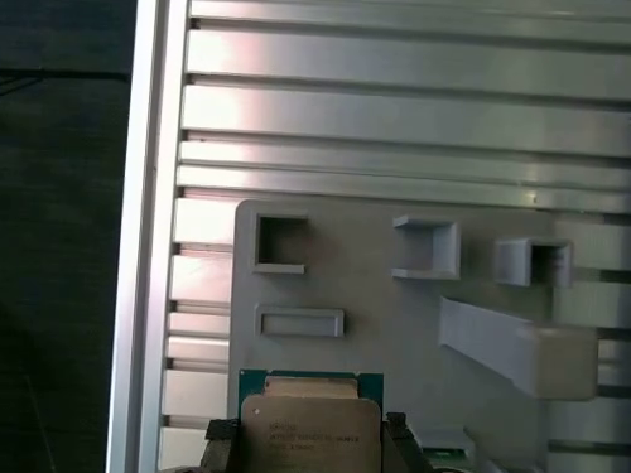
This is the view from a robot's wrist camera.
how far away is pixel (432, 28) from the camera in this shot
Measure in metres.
Depth: 0.359 metres.
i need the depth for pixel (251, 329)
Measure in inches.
Roughly 13.2 inches from the viewpoint.
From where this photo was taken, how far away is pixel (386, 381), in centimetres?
That's 34.2 centimetres.
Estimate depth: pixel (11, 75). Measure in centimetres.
It's 103.1 centimetres away.
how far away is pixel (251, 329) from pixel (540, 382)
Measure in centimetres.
~18.6 centimetres
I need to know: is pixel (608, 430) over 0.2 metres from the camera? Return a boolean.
True
